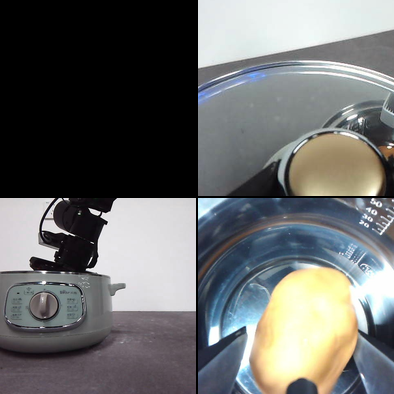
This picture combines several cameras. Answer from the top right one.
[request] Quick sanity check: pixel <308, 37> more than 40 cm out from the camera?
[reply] yep
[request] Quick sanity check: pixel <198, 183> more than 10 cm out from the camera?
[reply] yep
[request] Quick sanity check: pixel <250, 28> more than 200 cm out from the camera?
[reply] nope
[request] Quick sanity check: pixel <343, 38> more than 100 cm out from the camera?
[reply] nope
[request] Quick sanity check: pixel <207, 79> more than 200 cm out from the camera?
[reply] nope
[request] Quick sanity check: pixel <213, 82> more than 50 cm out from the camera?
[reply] nope
